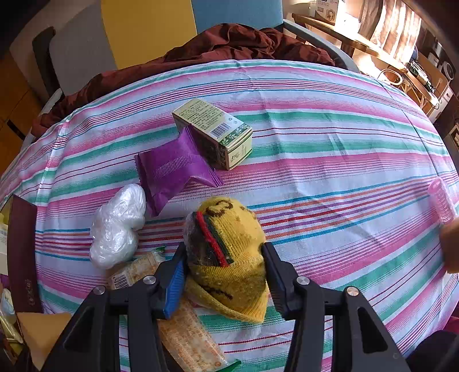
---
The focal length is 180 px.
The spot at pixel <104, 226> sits 3.7 inches from the camera.
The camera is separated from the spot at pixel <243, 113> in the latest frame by 6.8 inches.
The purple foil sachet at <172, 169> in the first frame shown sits 4.6 inches from the camera.
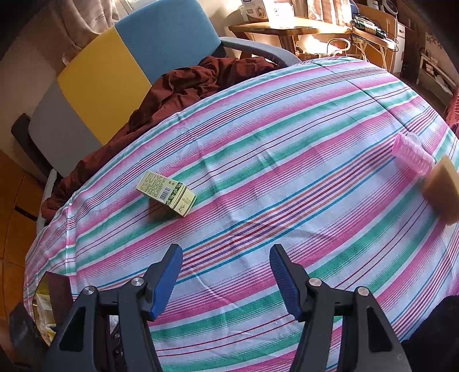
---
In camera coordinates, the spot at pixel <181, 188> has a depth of 7.1 inches.
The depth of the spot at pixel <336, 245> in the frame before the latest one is 4.6 inches.
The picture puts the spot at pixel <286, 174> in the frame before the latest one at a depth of 5.6 inches.
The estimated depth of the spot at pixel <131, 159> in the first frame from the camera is 6.3 inches.
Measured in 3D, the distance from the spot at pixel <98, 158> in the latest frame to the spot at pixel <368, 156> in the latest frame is 19.3 inches.
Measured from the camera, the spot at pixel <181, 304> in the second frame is 6.1 inches away.
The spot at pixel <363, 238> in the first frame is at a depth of 4.5 inches.
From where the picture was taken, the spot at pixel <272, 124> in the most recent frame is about 8.8 inches away.
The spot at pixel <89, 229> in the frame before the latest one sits 5.2 inches from the camera.
